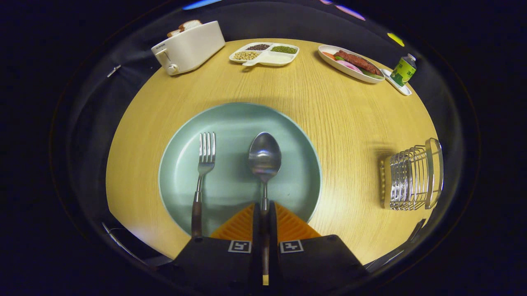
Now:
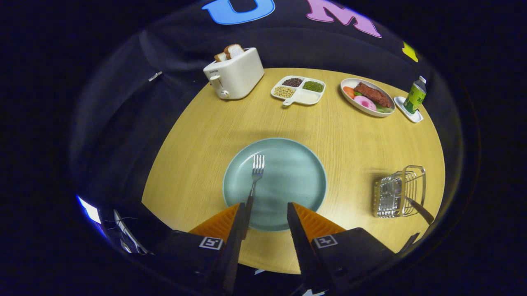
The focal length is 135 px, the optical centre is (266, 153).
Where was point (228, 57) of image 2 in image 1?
[181, 31]
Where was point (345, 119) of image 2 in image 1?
[328, 81]
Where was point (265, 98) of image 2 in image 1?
[222, 65]
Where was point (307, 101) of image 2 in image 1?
[276, 61]
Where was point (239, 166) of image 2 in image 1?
[181, 152]
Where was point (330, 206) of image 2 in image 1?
[327, 200]
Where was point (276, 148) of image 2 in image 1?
[232, 119]
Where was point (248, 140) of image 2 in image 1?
[195, 115]
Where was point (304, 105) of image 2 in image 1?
[272, 67]
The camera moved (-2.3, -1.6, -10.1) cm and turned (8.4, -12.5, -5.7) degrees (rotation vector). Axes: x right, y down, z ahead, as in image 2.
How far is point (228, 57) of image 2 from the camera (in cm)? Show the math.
In image 1: (181, 31)
Lens distortion: too large to triangulate
Depth by eye: about 31.4 cm
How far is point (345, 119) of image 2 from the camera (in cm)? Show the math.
In image 1: (328, 81)
Lens distortion: too large to triangulate
Depth by eye: about 30.5 cm
